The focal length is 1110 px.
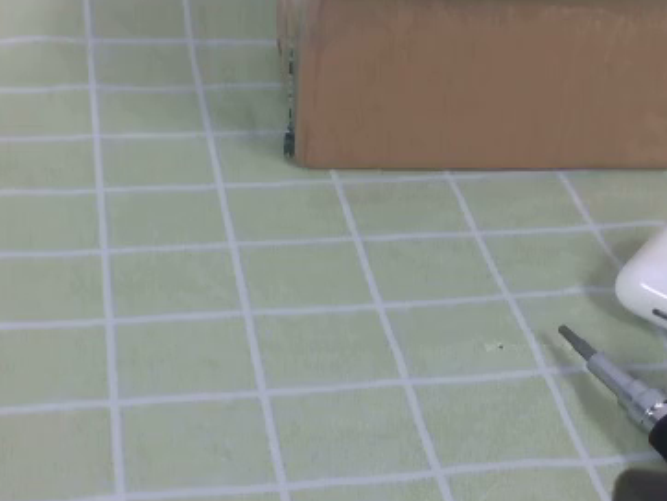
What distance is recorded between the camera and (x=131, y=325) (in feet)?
1.289

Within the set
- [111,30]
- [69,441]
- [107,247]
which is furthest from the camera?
[111,30]

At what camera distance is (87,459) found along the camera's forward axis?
342 millimetres

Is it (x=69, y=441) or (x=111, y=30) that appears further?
(x=111, y=30)

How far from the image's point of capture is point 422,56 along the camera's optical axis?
43.8 centimetres

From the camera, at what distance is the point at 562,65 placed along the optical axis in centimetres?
44.8

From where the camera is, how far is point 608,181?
1.595 feet

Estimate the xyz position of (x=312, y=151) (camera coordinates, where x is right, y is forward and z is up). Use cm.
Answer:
(-0.9, 46.5, 4.1)

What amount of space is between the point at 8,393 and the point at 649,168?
0.285 m

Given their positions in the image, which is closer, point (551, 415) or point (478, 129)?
point (551, 415)

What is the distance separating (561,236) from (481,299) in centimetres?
5.5

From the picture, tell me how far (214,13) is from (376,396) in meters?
0.279

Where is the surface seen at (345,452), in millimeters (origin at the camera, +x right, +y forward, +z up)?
(4, 353, -64)

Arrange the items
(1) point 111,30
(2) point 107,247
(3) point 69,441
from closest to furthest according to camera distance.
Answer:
(3) point 69,441 < (2) point 107,247 < (1) point 111,30

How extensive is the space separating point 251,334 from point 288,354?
16 mm

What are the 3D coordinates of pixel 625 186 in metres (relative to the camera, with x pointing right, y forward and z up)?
(0.123, 0.483, 0.026)

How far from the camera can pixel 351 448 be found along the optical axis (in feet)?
1.162

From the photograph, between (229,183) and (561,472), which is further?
(229,183)

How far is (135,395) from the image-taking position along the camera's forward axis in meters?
0.365

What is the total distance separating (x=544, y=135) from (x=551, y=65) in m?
0.034

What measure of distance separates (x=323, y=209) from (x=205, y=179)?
5.2 centimetres

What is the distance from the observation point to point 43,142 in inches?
18.90

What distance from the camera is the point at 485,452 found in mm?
357
